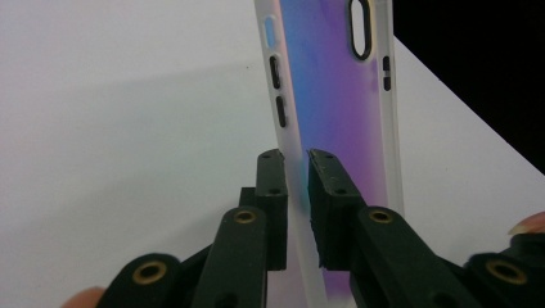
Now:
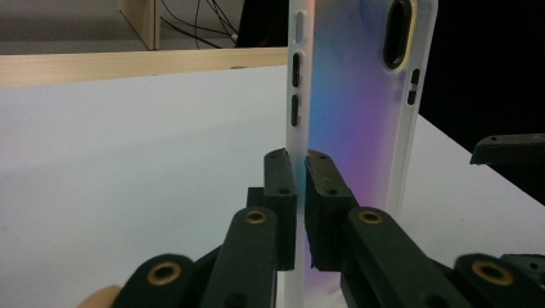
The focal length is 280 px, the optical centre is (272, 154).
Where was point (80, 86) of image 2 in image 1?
out of view
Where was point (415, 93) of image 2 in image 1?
moved
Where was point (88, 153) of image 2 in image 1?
out of view
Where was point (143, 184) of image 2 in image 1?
[39, 103]
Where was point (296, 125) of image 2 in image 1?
moved
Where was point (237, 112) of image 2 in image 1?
[190, 23]
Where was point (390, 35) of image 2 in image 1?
moved
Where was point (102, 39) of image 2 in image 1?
out of view
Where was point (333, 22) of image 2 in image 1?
moved
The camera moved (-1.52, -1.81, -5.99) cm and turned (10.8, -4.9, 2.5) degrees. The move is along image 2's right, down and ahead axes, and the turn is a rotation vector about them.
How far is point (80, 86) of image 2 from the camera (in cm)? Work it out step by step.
In image 1: out of view, so can't triangulate
Estimated depth ~ 30.2 cm
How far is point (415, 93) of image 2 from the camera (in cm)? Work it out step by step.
In image 1: it moved, so can't triangulate
Estimated depth ~ 17.5 cm
